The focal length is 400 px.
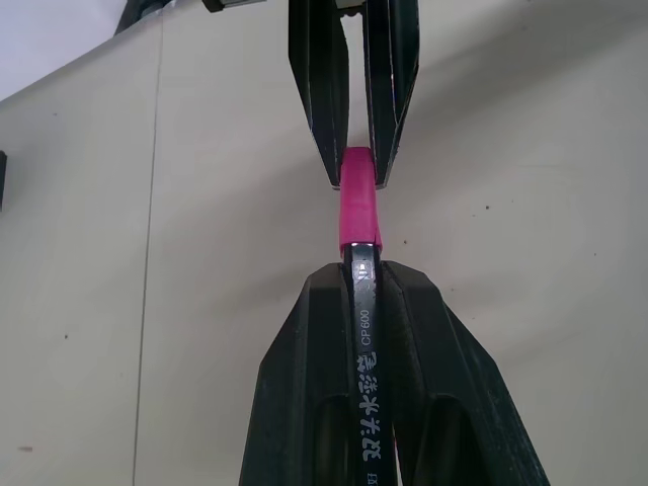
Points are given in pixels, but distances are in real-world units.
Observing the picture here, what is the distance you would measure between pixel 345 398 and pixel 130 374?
249 millimetres

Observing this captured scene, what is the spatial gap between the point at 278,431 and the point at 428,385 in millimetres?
23

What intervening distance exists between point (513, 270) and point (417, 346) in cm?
15.8

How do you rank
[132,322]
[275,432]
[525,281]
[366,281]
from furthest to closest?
[132,322] > [525,281] > [366,281] > [275,432]

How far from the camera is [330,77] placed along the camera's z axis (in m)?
0.116

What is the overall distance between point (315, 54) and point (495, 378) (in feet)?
0.318

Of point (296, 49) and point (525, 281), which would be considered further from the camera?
point (525, 281)

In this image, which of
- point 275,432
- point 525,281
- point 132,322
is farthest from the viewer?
point 132,322

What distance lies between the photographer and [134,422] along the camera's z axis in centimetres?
24.5

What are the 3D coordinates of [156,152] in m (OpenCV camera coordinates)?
(-0.147, -0.080, 0.349)

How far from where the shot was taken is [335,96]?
0.118 metres

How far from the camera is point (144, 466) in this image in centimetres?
23.1

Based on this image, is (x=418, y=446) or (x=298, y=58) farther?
(x=298, y=58)

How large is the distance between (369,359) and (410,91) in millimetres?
76

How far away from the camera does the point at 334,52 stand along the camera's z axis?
0.117m

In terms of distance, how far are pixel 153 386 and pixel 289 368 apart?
8.83 inches

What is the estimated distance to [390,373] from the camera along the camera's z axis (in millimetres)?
74

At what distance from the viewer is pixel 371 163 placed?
0.371 feet

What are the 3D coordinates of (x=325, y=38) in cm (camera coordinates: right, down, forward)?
(0.0, -5.9, 11.5)

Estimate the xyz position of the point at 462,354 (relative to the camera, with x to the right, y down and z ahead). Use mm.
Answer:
(22, 18, 64)

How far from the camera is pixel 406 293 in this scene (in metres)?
0.076

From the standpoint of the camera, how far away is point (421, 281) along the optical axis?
0.266 ft
